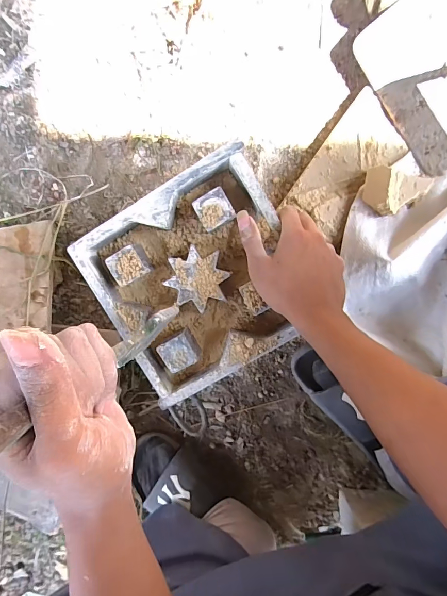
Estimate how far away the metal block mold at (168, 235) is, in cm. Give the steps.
Opposite edges: (104, 312), (275, 209)
Actual size ≈ 24.1 cm
Size in pixels = √((275 − 104)² + (312 − 209)²) = 200 px
Focal length ≈ 360 px
Depth = focal length × actual size ÷ size in pixels = 360 × 24.1 ÷ 200 = 43.4 cm
